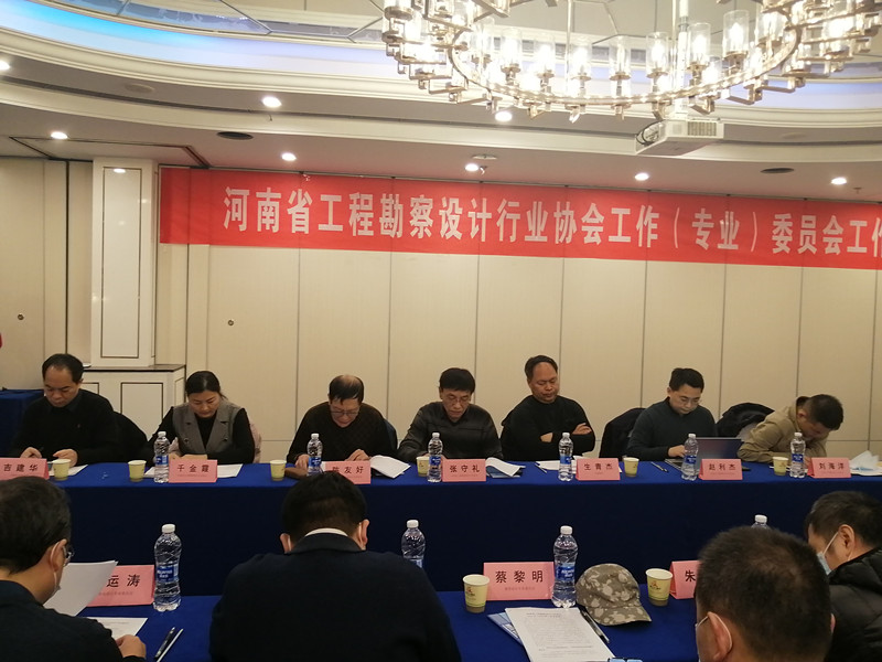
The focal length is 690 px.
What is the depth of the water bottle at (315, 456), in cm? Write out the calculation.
Endpoints: (314, 433), (314, 474)
Real span ≈ 19.1 cm
Apparent span = 474 − 433 = 41 px
Depth = focal length × real span ÷ apparent span = 690 × 19.1 ÷ 41 = 321.4 cm
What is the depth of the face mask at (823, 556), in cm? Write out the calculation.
Endpoints: (834, 533), (828, 575)
Real span ≈ 10.3 cm
Apparent span = √((834 − 828)² + (575 − 533)²) = 42 px
Depth = focal length × real span ÷ apparent span = 690 × 10.3 ÷ 42 = 169.2 cm
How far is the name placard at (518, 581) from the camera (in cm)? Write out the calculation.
Endpoints: (483, 574), (554, 574)
Real span ≈ 20.5 cm
Apparent span = 554 − 483 = 71 px
Depth = focal length × real span ÷ apparent span = 690 × 20.5 ÷ 71 = 199.2 cm
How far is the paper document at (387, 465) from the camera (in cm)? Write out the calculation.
Endpoints: (370, 460), (404, 472)
Real span ≈ 18.7 cm
Apparent span = √((404 − 370)² + (472 − 460)²) = 36 px
Depth = focal length × real span ÷ apparent span = 690 × 18.7 ÷ 36 = 358.4 cm
